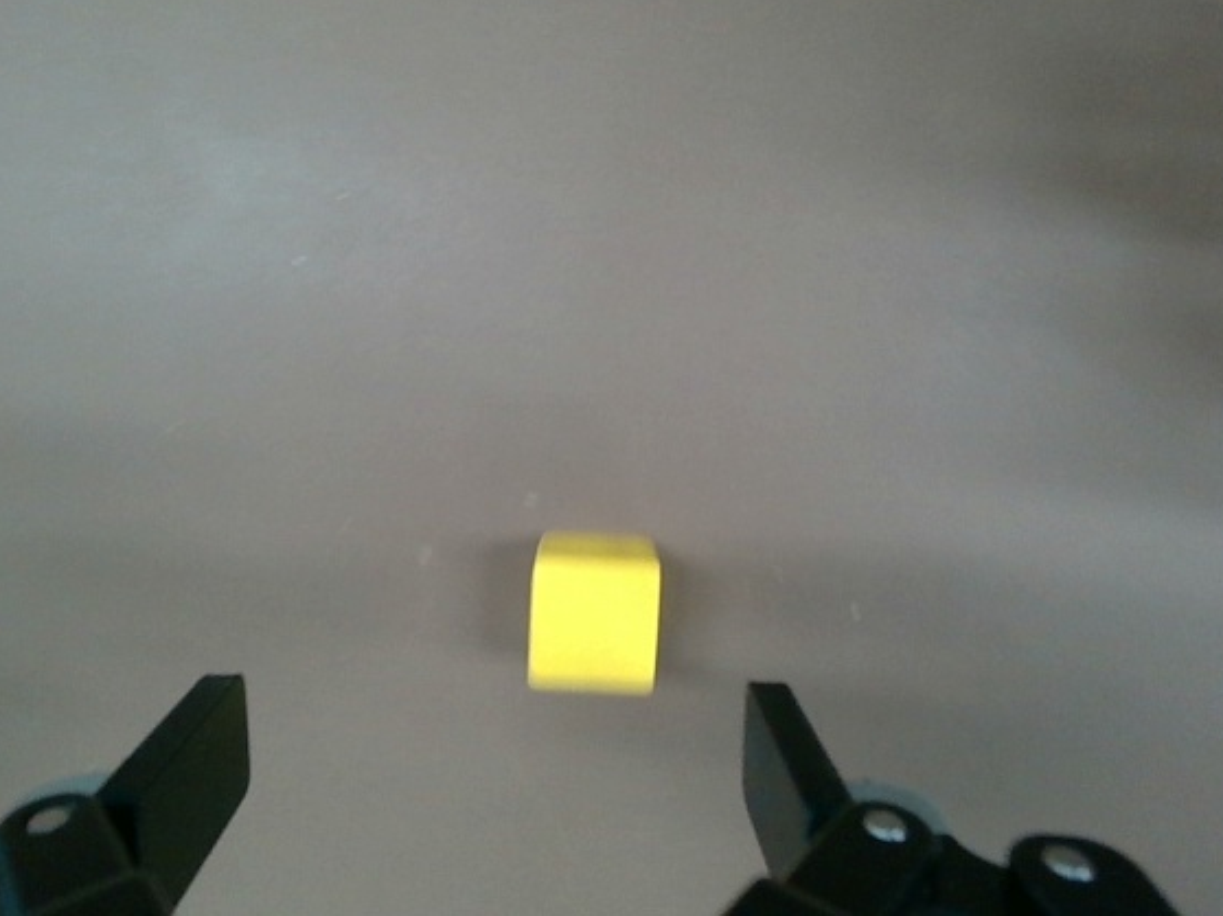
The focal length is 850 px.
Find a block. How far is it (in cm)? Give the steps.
Location: (595, 581)
Endpoints: (532, 609), (659, 615)
Apparent size = √((659 − 532)² + (615 − 609)²) = 127 px
Physical size ≈ 4.9 cm
Distance = focal length × physical size ÷ apparent size = 850 × 4.9 ÷ 127 = 32.8 cm
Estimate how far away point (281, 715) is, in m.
0.392
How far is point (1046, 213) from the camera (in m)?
0.361
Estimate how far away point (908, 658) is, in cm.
37.3
